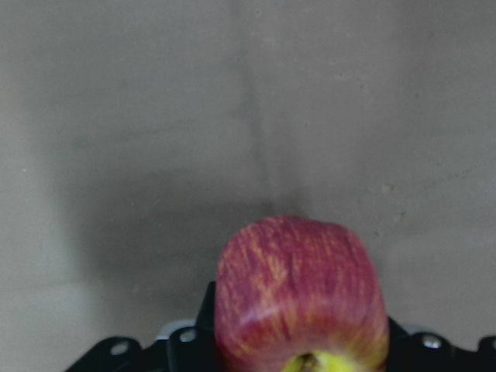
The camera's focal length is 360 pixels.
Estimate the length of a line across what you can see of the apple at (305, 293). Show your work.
Real span ≈ 5.0 cm
Edges: (215, 293), (381, 293)
Span in pixels = 381 - 215 = 166 px
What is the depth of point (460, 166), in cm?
13.8
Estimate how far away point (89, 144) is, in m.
0.14
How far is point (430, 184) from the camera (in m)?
0.14
